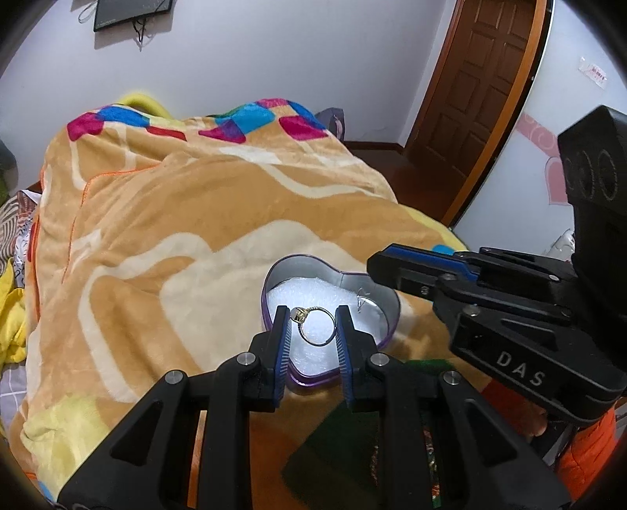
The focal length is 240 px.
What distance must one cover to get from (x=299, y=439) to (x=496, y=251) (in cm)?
17.1

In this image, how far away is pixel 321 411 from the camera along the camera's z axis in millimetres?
134

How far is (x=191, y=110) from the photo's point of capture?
1.005 m

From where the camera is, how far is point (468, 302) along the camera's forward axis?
7.9cm

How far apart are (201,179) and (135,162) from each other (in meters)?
0.225

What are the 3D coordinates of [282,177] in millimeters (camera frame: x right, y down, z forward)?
(-38, -91, 279)

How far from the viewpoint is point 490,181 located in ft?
2.885

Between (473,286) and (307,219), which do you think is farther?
(307,219)

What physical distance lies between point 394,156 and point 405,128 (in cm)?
30.3

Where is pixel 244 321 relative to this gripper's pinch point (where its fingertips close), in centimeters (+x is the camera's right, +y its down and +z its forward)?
(-5.2, 1.6, 4.1)

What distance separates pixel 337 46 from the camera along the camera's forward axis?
3.478 ft

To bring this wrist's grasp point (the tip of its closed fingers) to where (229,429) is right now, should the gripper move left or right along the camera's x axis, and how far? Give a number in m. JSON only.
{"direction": "left", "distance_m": 0.022}

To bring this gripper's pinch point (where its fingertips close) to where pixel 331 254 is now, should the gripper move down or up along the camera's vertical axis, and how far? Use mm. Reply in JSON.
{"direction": "up", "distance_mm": 34}

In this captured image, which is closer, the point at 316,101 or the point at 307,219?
the point at 307,219

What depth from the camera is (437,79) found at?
1.371 m

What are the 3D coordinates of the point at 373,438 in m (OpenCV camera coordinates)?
(0.039, 0.122, 0.121)

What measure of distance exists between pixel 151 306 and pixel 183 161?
22.5cm

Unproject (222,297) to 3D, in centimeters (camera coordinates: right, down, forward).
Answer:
(-7.3, 3.5, 18.0)

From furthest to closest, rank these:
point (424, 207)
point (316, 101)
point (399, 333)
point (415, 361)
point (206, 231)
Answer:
point (424, 207), point (316, 101), point (206, 231), point (399, 333), point (415, 361)

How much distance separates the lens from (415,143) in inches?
71.65

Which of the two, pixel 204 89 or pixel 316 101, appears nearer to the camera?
pixel 204 89

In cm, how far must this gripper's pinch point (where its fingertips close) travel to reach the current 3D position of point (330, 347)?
2.8

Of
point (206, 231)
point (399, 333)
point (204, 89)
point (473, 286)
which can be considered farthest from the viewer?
point (204, 89)

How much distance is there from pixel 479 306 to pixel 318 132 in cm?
62.4

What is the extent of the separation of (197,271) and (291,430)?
5.68 inches

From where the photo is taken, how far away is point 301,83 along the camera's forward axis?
1193 mm

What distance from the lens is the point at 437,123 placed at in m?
1.550
